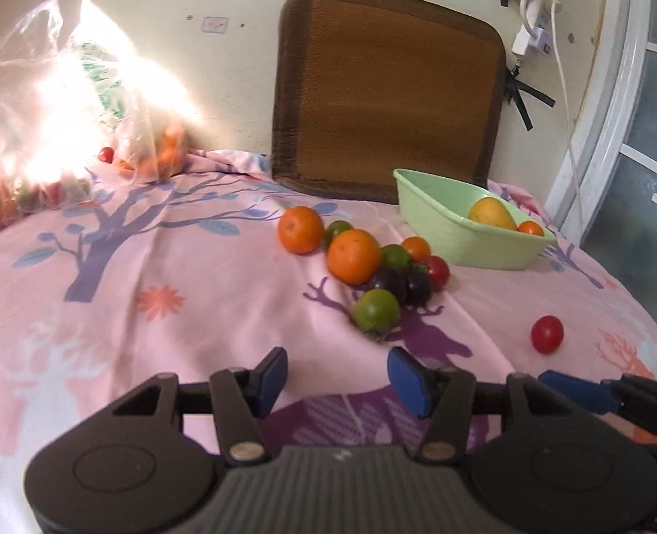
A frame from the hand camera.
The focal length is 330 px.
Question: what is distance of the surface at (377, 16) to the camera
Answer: The surface at (377, 16) sits 35.9 centimetres from the camera.

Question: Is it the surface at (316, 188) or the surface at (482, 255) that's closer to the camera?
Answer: Of the surface at (316, 188) and the surface at (482, 255), the one in front from the camera's view is the surface at (482, 255).

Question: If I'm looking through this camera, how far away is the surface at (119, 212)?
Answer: The surface at (119, 212) sits 27.1 centimetres from the camera.

